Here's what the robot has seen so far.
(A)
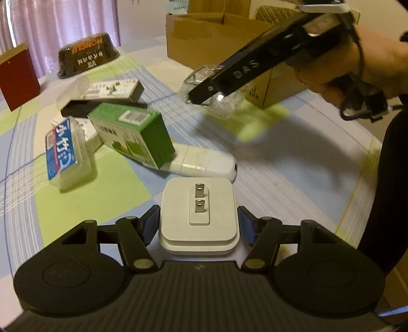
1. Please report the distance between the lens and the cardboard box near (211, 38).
31.8 centimetres
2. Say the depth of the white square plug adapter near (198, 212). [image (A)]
13.1 centimetres
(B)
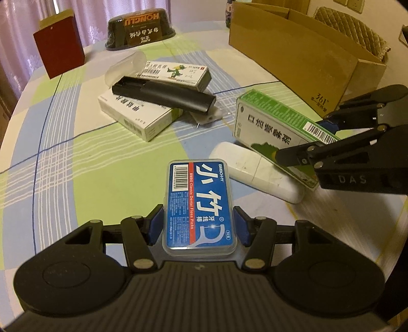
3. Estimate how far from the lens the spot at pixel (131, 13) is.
38.5 centimetres
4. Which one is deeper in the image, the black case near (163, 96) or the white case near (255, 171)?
the black case
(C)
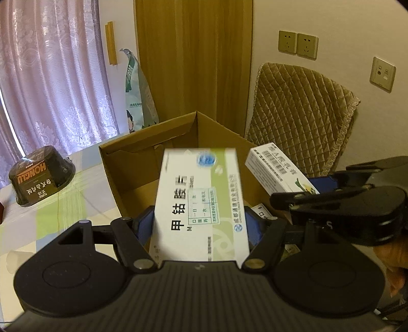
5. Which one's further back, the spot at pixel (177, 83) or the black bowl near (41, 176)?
the spot at pixel (177, 83)
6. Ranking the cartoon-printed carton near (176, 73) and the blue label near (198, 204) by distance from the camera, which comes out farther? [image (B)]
the cartoon-printed carton
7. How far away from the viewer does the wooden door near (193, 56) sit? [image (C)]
59.0 centimetres
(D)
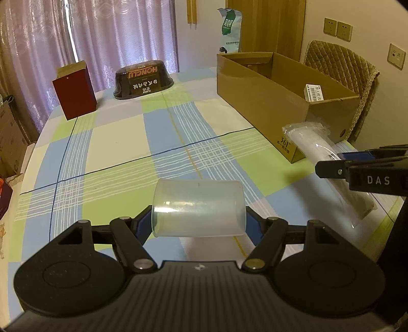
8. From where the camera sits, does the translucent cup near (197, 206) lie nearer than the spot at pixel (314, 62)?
yes
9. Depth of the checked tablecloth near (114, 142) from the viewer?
40.1 centimetres
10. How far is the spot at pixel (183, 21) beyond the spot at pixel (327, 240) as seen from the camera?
97.9 centimetres
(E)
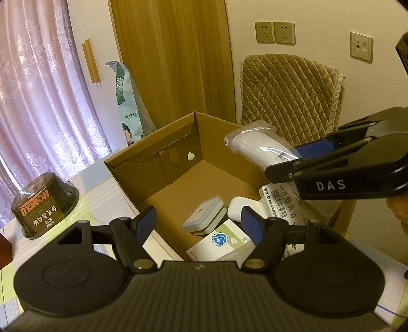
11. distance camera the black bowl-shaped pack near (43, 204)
32.3 centimetres
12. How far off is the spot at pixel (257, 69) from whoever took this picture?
65.0 centimetres
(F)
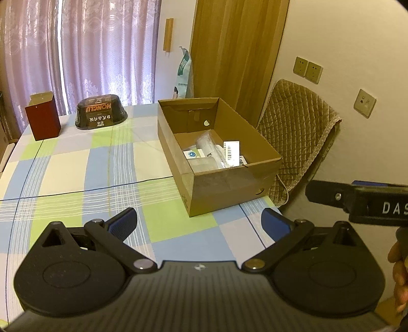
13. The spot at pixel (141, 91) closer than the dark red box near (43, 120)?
no
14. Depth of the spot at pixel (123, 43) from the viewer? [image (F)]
120.4 centimetres
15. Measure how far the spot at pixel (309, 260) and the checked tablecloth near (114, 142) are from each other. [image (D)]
42.4 centimetres
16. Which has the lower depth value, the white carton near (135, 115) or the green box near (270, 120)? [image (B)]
the green box
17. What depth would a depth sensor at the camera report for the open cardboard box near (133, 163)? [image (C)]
35.6 centimetres
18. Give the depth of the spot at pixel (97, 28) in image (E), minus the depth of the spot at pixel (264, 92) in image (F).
-52.0 centimetres
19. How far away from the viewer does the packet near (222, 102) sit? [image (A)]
20.3 centimetres
